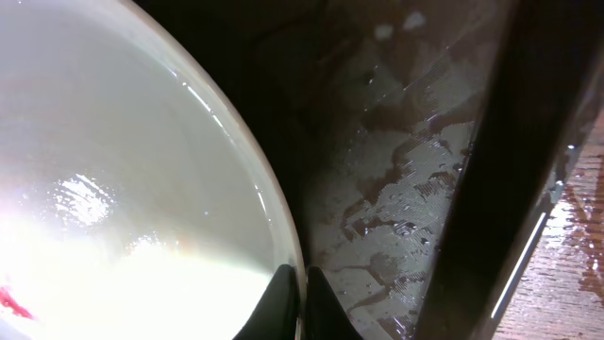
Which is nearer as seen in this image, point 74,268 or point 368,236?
point 368,236

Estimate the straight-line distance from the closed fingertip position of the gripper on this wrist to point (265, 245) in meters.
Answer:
0.01

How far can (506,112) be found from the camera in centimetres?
7.5

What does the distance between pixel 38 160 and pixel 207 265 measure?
6.6 cm

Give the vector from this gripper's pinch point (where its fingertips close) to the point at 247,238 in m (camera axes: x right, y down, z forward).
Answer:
(-0.016, -0.012, 0.004)

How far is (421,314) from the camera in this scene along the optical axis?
0.339 ft

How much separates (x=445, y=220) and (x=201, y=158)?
0.07 m

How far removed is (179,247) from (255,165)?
0.140 ft

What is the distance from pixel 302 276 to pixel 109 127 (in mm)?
74

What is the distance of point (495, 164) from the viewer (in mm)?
81

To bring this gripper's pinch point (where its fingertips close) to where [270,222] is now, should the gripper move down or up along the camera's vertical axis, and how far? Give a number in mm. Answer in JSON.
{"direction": "up", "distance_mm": 18}

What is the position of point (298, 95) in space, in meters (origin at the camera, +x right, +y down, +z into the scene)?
(0.000, -0.019, 0.082)

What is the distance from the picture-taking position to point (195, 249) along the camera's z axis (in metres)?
0.10

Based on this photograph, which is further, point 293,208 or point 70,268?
point 70,268

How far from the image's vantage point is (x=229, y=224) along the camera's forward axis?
3.85 inches

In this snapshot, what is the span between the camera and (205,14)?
77 mm

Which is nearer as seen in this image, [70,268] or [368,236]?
[368,236]

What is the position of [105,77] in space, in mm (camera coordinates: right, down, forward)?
(-54, -25, 85)

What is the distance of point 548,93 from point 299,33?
6.2 cm

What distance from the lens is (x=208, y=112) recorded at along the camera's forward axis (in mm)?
85

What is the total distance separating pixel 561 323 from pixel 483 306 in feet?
0.08

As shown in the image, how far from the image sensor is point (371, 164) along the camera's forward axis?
86 millimetres

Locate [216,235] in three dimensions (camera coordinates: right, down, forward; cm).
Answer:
(-2.7, 2.2, 10.0)

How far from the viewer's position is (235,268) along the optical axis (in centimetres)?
10.5

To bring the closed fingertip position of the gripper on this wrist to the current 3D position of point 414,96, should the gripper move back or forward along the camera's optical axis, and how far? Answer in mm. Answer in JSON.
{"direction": "back", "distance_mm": 18}
